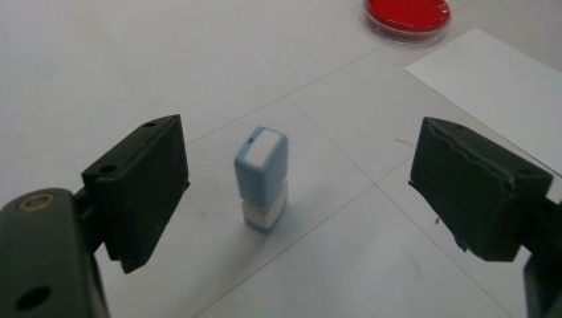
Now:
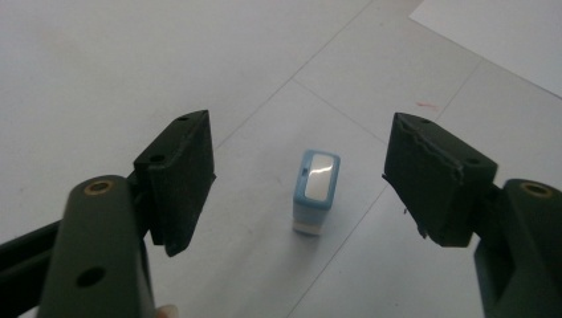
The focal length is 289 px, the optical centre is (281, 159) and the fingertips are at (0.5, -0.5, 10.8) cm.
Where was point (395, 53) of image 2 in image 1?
[385, 94]
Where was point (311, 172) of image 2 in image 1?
[256, 141]
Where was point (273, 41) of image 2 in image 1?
[278, 65]
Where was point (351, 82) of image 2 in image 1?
[339, 110]
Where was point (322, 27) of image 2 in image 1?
[325, 62]
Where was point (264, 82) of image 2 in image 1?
[259, 95]
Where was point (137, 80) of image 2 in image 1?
[151, 72]
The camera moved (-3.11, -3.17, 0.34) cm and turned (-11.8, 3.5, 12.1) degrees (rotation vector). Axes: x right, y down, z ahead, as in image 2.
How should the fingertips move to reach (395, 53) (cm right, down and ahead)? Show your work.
Match in image 1: (385, 94)
Lens distortion: small
With the camera's turn undone = (385, 94) rotated by (11.8, -3.5, -12.1) degrees = (350, 9)
Shift in x = 350 - 395 = -45 px
Pixels from centre = 350 - 281 = 69 px
Depth = (focal length × move right - pixels from centre × move ahead) / shift = (289 × (-3.11) - 69 × 0.34) / (-45) = (-898.79 - 23.46) / (-45) = -922.25 / (-45) = 20.5 cm
Right of the camera = (x - centre x) × depth / focal length = (395 - 281) × 20.5 / 289 = 8.1 cm
Down from the camera = (y - centre y) × depth / focal length = (53 - 159) × 20.5 / 289 = -7.5 cm
From the fingertips = (right, down, depth) - fingertips = (8.1, -7.5, 20.5) - (0.5, -0.5, 10.8) = (7.6, -7.0, 9.7) cm
Between the fingers? no
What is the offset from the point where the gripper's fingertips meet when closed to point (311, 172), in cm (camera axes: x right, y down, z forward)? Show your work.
Match in image 1: (256, 141)
Lens distortion: small
With the camera's turn undone = (256, 141) rotated by (11.8, -3.5, -12.1) degrees = (227, 88)
Shift in x = 227 - 311 = -84 px
Pixels from centre = 227 - 281 = -54 px
Depth = (focal length × move right - pixels from centre × move ahead) / shift = (289 × (-3.11) - (-54) × 0.34) / (-84) = (-898.79 - (-18.36)) / (-84) = -880.43 / (-84) = 10.5 cm
Right of the camera = (x - centre x) × depth / focal length = (311 - 281) × 10.5 / 289 = 1.1 cm
Down from the camera = (y - centre y) × depth / focal length = (172 - 159) × 10.5 / 289 = 0.5 cm
From the fingertips = (right, down, depth) - fingertips = (1.1, 0.5, 10.5) - (0.5, -0.5, 10.8) = (0.6, 1.0, -0.3) cm
Between the fingers? yes
